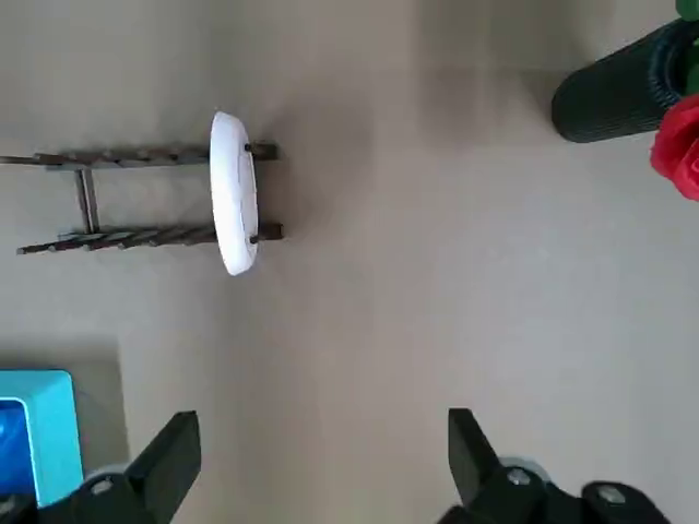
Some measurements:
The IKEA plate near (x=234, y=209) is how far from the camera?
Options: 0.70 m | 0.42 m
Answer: 0.42 m
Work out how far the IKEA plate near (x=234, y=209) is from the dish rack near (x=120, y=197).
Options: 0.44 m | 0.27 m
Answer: 0.27 m
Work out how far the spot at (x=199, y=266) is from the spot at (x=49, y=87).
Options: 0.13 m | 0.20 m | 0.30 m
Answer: 0.30 m
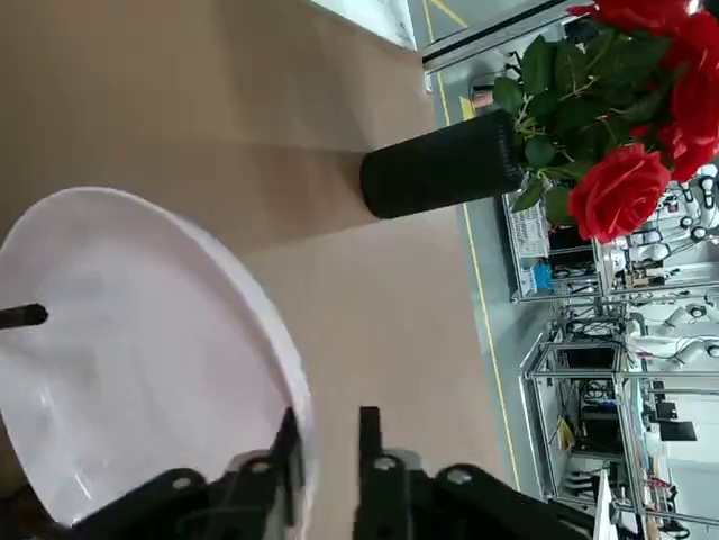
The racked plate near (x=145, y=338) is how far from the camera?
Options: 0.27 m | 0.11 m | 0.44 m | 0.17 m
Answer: 0.17 m
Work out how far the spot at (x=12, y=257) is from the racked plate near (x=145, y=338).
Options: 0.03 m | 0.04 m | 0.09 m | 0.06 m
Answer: 0.06 m
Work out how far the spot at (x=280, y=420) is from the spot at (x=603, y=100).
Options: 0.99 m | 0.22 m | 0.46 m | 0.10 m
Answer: 0.46 m
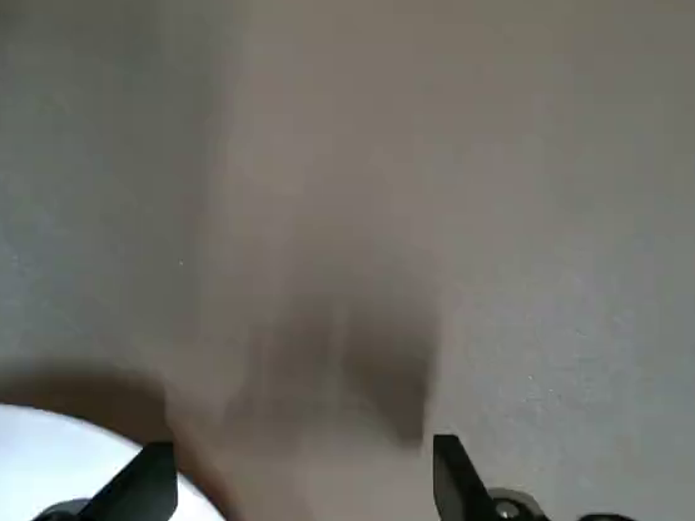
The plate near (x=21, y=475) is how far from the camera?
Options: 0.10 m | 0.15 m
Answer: 0.15 m
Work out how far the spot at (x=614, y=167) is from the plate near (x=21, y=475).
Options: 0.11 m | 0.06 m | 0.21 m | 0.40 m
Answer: 0.21 m
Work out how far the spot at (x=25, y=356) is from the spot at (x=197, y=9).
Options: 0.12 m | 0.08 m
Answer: 0.12 m
